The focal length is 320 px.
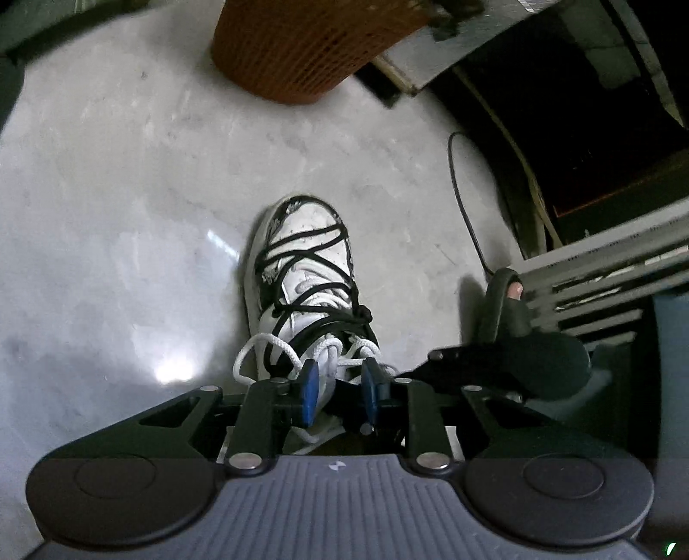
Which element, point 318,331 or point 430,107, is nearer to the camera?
point 318,331

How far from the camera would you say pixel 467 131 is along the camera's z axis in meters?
0.74

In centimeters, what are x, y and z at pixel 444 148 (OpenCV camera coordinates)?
(21.9, -29.2, 60.5)

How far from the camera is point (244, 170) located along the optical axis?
0.985 ft

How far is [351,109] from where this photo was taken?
441 millimetres

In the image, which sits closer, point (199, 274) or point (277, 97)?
point (199, 274)

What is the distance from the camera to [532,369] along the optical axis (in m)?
0.13

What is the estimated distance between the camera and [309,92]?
35.2 centimetres

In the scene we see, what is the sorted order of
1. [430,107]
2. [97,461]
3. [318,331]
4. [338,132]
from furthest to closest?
[430,107]
[338,132]
[318,331]
[97,461]

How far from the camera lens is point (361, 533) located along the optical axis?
1.48 inches

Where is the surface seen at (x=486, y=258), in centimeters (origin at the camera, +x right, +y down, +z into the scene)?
(28.2, -5.8, 57.3)

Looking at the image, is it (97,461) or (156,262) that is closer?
(97,461)

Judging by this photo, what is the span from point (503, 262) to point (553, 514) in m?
0.68

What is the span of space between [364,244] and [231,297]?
6.92 inches

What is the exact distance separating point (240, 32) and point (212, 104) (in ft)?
0.29

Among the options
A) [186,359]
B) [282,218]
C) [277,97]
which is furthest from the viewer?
[277,97]

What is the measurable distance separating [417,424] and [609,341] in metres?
0.47

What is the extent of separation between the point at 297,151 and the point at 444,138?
42.2 centimetres

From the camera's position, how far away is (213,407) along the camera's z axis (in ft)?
0.29

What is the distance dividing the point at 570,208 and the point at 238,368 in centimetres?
72.1

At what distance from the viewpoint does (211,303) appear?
24.9 cm

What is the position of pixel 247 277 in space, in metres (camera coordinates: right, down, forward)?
(-0.078, -0.009, 0.264)

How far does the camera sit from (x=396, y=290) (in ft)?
1.27
